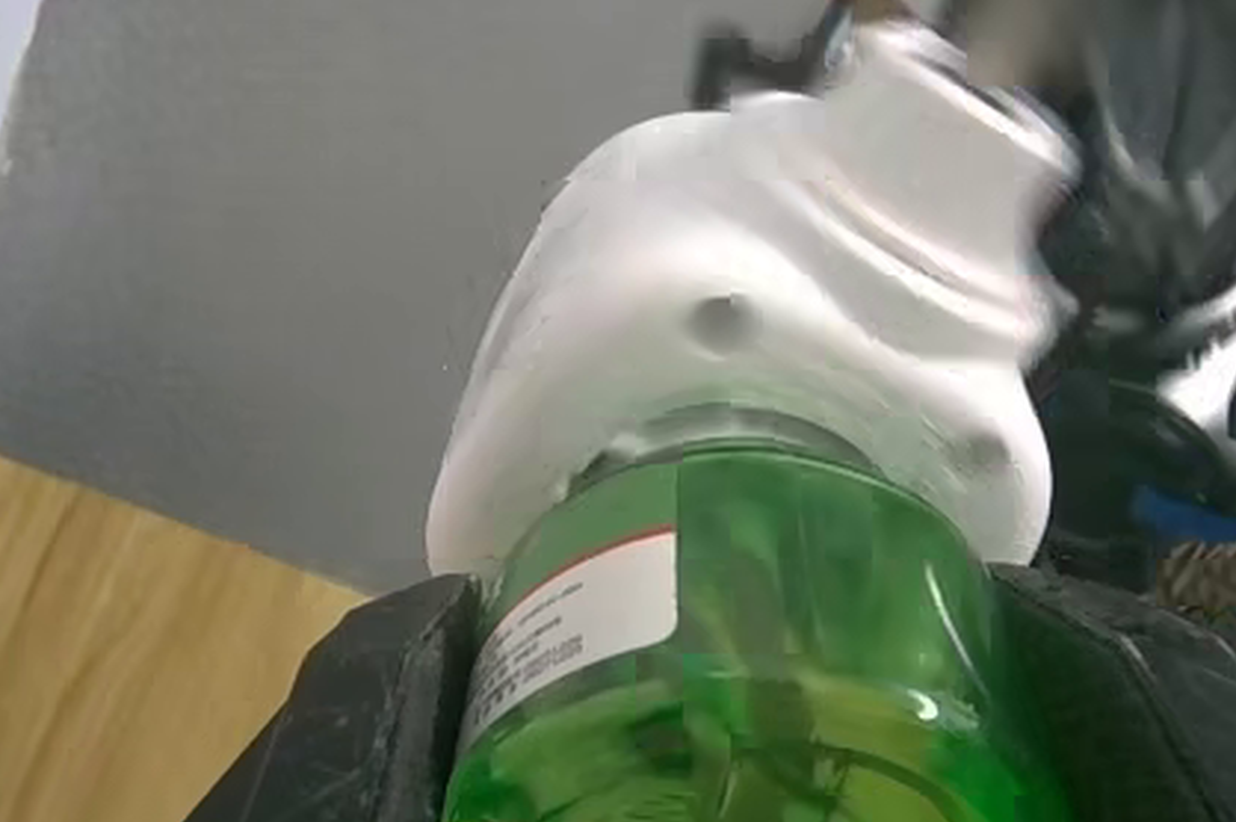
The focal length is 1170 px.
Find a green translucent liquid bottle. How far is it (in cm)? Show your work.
Position in the image: (758, 764)
Endpoints: (459, 752), (1033, 752)
Size in pixels = 1033 - 459 = 574 px
Physical size ≈ 3.7 cm
Depth = focal length · physical size / size in pixels = 1170 · 3.7 / 574 = 7.5 cm
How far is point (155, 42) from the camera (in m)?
0.58
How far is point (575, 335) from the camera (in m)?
0.10
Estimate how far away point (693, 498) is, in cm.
8.5
